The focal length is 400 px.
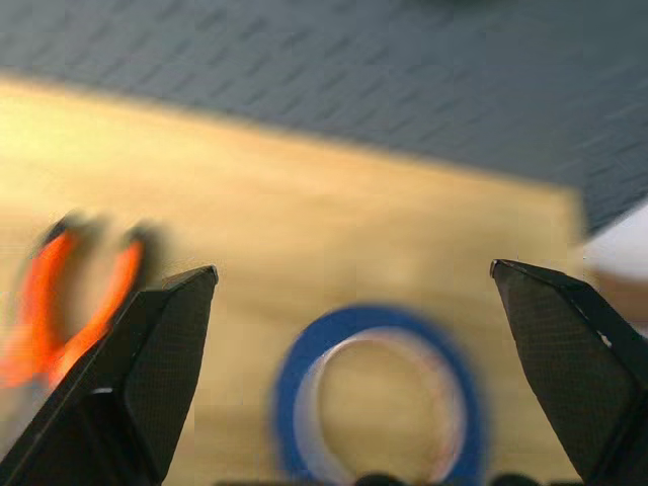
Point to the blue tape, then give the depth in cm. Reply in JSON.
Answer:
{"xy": [377, 322], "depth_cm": 23.6}

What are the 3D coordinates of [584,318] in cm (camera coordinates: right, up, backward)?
(4.8, -1.4, -7.1)

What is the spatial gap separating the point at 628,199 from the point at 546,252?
4.10 inches

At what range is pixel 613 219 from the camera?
34.3cm

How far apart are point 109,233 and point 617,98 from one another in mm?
316

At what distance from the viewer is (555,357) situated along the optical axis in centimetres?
7.9

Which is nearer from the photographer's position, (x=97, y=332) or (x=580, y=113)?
(x=97, y=332)

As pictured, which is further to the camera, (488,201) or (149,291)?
(488,201)

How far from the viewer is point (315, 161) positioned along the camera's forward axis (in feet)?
0.951

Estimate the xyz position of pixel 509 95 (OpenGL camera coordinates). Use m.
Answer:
(0.118, 0.091, -0.245)

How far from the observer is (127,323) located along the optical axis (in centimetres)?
7.2

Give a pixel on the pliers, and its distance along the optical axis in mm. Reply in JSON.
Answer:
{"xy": [44, 297], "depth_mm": 204}

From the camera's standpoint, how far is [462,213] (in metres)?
0.289

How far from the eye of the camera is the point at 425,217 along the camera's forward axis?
28.2 cm

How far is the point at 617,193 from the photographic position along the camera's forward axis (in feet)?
1.036

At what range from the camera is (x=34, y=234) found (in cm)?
23.2

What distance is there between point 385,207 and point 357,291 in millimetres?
69

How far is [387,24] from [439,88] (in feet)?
0.181

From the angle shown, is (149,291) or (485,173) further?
(485,173)
